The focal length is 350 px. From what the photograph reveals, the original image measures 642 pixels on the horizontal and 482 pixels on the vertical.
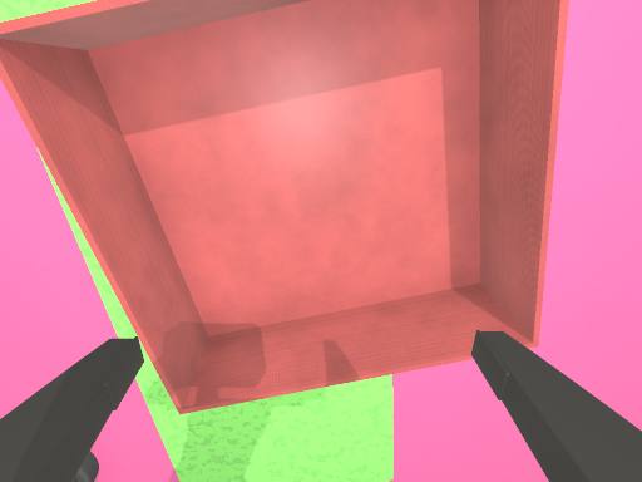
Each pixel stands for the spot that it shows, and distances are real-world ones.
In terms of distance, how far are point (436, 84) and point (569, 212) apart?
167 mm

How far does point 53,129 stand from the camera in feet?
0.604

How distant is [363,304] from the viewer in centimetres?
32.5

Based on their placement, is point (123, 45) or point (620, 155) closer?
point (123, 45)

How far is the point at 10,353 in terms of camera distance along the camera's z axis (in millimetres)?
332

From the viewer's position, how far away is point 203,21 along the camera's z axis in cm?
22.0

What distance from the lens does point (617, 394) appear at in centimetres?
40.4

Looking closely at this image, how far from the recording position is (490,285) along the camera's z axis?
0.301 m

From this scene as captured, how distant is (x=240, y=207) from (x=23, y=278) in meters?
0.199

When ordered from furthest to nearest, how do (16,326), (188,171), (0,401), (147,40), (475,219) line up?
(0,401), (16,326), (475,219), (188,171), (147,40)

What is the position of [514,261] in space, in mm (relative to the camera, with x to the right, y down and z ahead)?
(139, 15, 252)

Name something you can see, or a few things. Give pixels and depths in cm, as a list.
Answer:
- bin (301,177): 27.2 cm

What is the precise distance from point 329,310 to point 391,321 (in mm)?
59

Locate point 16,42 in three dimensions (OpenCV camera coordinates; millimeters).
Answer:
(-148, -97, 172)

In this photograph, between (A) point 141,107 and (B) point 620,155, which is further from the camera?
(B) point 620,155

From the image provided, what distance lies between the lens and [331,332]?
0.302 meters

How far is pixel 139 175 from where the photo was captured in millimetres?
264

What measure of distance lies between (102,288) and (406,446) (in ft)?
1.231
